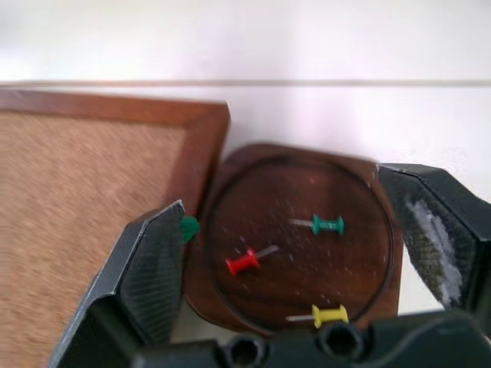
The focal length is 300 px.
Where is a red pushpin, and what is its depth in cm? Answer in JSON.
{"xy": [248, 261], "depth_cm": 13.7}
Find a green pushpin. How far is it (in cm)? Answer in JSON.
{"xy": [319, 225], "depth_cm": 14.3}
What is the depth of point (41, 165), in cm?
16.2
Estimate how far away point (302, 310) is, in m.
0.13
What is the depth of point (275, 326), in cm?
12.4
